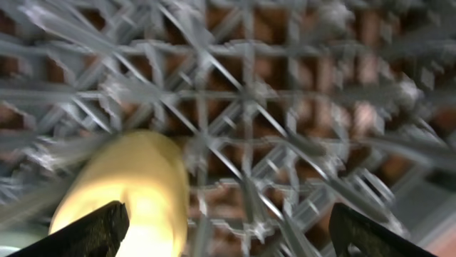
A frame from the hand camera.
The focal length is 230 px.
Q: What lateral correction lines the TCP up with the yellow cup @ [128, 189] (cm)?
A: left 5.2 cm
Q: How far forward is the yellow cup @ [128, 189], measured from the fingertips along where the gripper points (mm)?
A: approximately 26 mm
